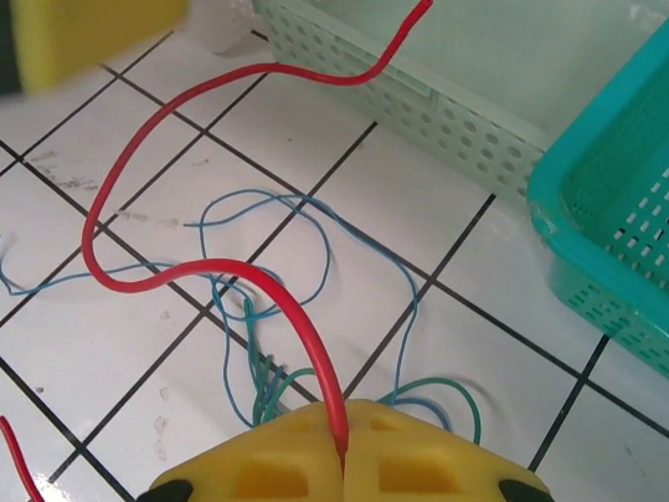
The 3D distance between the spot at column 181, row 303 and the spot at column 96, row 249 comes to 76 mm.
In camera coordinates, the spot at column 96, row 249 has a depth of 325 mm.
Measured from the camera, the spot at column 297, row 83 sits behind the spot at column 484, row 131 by 100 mm.
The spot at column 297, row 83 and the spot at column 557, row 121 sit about 193 mm from each other.
